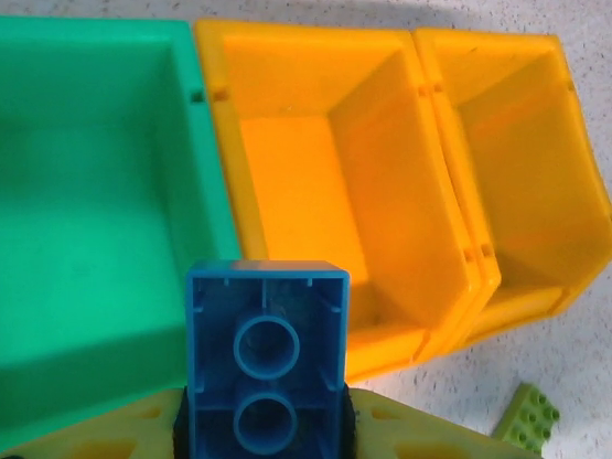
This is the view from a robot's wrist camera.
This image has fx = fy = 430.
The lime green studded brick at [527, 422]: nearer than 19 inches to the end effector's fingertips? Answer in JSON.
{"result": true}
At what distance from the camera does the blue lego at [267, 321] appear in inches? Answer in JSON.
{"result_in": 4}
